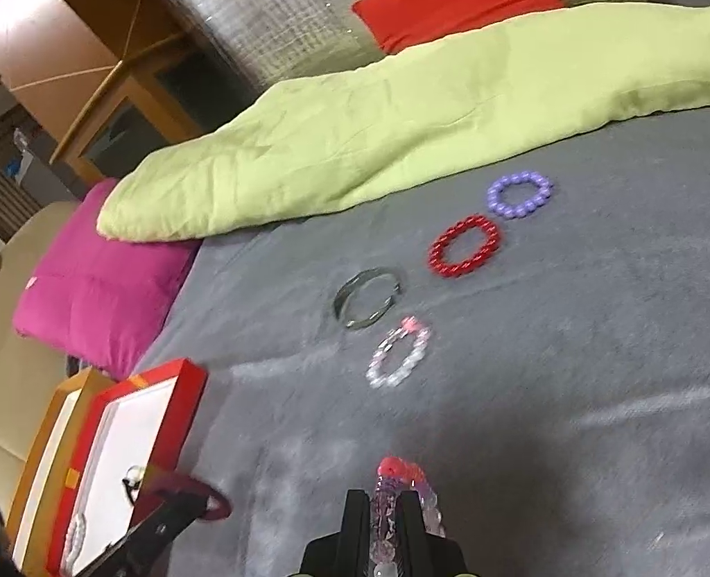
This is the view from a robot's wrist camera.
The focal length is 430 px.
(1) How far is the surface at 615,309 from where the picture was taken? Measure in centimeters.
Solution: About 21.2 cm
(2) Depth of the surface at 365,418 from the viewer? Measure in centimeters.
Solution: About 25.9 cm
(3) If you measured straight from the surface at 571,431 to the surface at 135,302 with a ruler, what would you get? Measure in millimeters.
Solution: About 602 mm
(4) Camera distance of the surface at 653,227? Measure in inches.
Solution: About 9.3 in
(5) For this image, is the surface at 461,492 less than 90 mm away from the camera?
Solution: No
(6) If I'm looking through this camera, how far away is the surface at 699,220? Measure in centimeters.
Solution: About 22.0 cm
